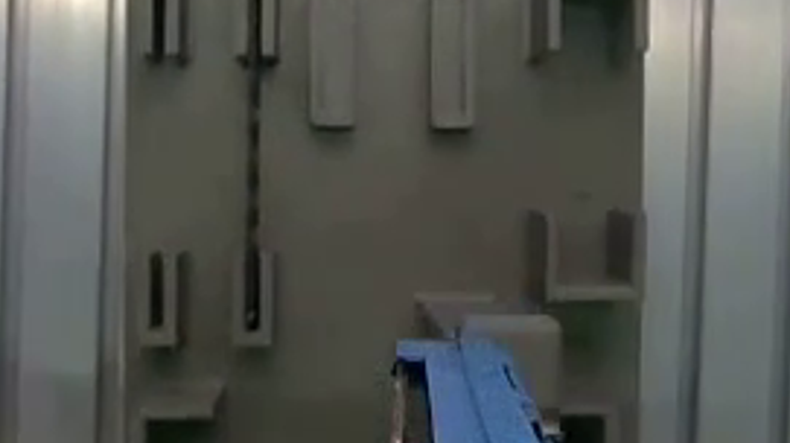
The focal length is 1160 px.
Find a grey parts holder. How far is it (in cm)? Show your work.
Position in the image: (383, 132)
Opposite edges: (127, 210), (640, 215)
Size in pixels = sqrt((640 - 127)**2 + (215 - 210)**2) = 513 px
Actual size ~ 20.1 cm
Depth = focal length * actual size / size in pixels = 1160 * 20.1 / 513 = 45.5 cm
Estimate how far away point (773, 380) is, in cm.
48.7
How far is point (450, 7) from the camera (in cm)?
45.8
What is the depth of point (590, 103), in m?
0.471
